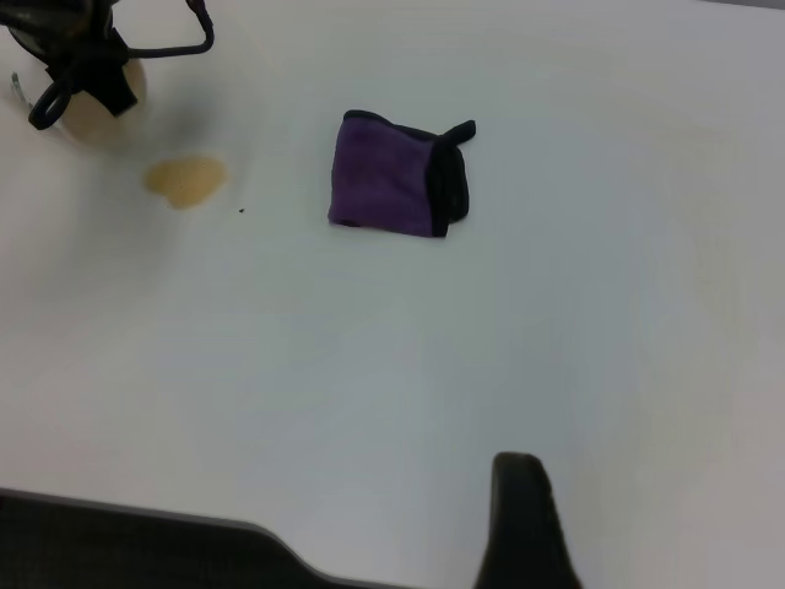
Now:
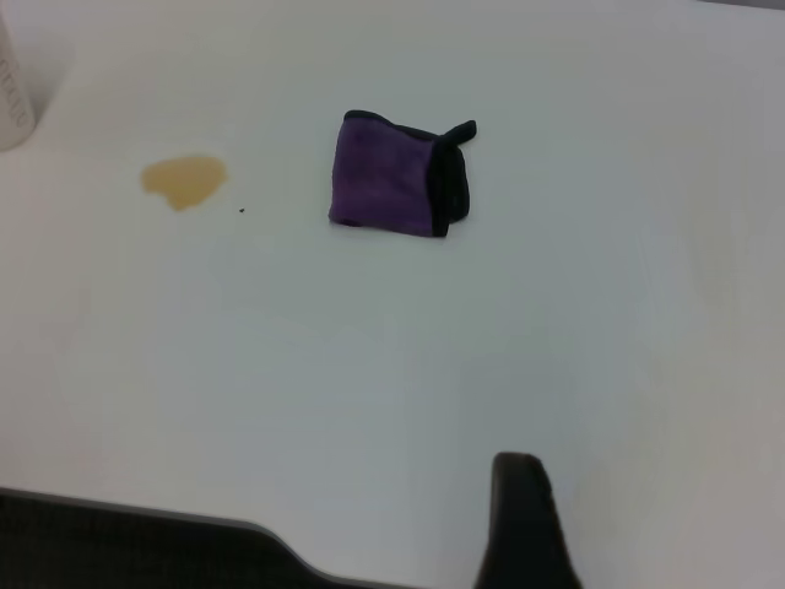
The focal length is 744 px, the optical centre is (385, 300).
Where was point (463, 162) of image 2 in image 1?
[462, 162]
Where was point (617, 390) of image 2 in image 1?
[616, 390]
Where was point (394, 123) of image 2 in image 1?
[393, 123]
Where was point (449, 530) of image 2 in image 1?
[448, 530]
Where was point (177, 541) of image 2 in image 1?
[176, 541]
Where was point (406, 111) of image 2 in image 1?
[406, 111]
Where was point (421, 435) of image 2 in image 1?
[420, 434]
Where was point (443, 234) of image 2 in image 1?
[442, 235]
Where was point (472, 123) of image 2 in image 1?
[472, 123]
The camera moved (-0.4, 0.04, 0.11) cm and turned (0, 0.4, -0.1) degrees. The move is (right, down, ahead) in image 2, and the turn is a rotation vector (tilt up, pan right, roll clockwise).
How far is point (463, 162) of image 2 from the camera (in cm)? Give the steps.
Match in image 1: (462, 162)
Lens distortion: small
With the camera's turn undone = (462, 162) rotated by (0, -0.4, 0.1) degrees = (457, 162)
Shift in x = 457 - 463 = -6 px, too small to triangulate
Estimated depth: about 62.4 cm
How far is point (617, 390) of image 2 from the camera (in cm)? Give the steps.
Match in image 1: (616, 390)
Lens distortion: small
With the camera's turn undone = (616, 390) rotated by (0, -0.4, 0.1) degrees = (610, 390)
Shift in x = 610 - 617 = -7 px, too small to triangulate
Estimated depth: about 52.1 cm
